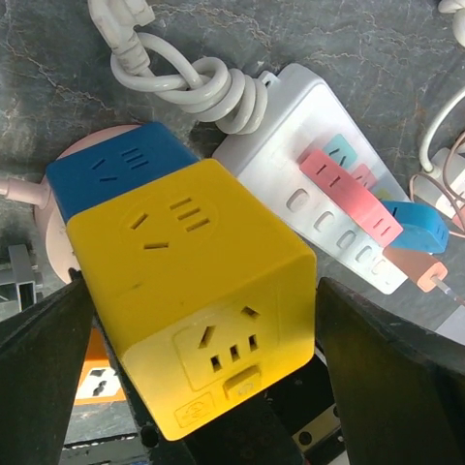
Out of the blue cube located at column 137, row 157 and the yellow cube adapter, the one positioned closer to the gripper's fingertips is the yellow cube adapter.
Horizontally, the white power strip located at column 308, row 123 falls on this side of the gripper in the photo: right
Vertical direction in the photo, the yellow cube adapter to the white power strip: up.
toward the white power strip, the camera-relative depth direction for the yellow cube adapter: farther
